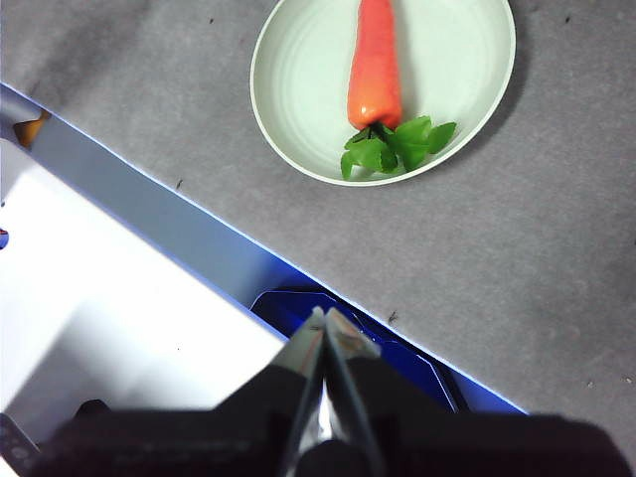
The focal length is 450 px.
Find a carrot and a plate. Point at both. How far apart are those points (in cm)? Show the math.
Carrot: at (374, 101), depth ≈ 31.1 cm
Plate: at (455, 45), depth ≈ 33.9 cm
Offset across the image ≈ 8.2 cm
Depth offset = 33.9 − 31.1 = 2.8 cm
Distance = √(offset across the image² + depth offset²) = √(8.2² + 2.8²) = 8.7 cm
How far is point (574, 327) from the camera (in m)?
0.28
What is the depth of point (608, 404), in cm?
27.1
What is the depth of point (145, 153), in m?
0.41
